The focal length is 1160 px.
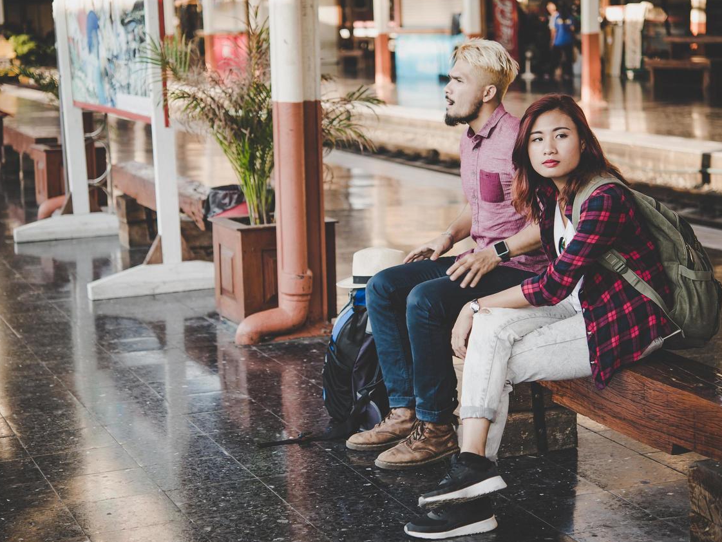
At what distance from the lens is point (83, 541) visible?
10.6ft

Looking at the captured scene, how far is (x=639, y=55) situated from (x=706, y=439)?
19280mm

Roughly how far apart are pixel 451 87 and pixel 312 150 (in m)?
1.76

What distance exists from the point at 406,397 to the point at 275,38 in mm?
2123

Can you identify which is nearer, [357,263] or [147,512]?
[147,512]

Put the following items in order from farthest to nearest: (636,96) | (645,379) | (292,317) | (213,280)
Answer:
(636,96), (213,280), (292,317), (645,379)

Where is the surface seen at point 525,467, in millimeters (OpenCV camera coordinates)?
(524, 625, 3703)

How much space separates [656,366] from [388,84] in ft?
59.8

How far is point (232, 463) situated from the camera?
150 inches

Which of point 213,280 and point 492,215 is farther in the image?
point 213,280

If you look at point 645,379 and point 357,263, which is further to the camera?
point 357,263

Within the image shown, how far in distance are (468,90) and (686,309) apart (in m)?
1.04

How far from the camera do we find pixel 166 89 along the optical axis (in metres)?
6.06

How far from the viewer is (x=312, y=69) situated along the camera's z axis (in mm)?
5334

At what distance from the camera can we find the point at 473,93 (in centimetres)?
367

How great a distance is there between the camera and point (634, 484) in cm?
353

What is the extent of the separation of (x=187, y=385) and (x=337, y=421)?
928 mm

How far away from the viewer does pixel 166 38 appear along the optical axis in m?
5.95

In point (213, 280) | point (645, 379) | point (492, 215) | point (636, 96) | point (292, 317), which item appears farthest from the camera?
point (636, 96)

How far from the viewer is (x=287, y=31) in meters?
5.20

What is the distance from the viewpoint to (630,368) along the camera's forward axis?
3.07 m

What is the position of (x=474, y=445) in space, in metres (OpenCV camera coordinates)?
(0.31, 0.47, 3.17)

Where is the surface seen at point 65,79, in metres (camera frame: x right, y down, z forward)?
(-2.00, -1.30, 7.87)
